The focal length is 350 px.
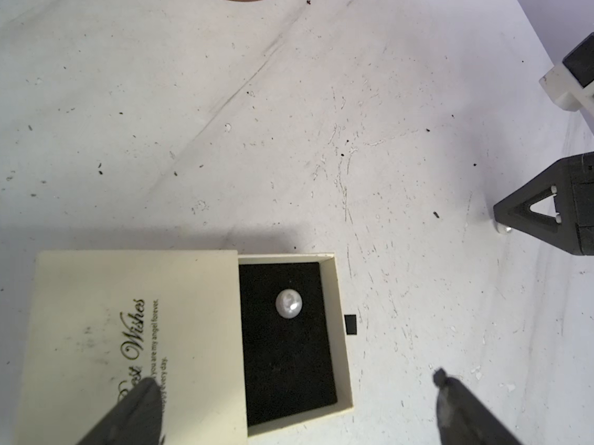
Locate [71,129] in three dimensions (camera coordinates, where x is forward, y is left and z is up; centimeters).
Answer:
(18.8, 12.0, 4.7)

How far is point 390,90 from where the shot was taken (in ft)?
1.042

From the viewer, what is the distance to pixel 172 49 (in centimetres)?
22.8

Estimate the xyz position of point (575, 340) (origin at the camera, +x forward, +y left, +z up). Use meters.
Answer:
(0.339, -0.265, -0.105)

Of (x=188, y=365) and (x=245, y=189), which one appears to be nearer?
(x=188, y=365)

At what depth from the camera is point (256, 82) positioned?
0.824 feet

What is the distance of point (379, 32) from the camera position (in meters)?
0.335

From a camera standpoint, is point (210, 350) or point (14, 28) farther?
point (14, 28)

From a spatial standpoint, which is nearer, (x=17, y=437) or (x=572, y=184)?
(x=17, y=437)

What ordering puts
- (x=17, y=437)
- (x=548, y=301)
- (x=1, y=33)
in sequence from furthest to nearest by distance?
(x=548, y=301)
(x=1, y=33)
(x=17, y=437)

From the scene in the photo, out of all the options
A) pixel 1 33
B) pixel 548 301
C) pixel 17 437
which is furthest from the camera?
pixel 548 301

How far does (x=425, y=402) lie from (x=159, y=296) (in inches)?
7.47

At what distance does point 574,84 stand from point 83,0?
347 millimetres

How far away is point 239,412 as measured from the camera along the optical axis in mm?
156

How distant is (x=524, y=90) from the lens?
44.0 centimetres

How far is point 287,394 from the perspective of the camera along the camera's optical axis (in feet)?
0.594

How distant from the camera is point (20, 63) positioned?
0.607ft

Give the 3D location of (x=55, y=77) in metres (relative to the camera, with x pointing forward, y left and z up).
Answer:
(0.191, 0.132, 0.075)

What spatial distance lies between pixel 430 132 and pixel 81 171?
28.3 cm

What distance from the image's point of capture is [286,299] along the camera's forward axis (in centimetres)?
18.6

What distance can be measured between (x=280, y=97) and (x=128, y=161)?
115 millimetres

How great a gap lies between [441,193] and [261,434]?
0.772ft

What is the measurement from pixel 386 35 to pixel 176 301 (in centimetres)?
31.0
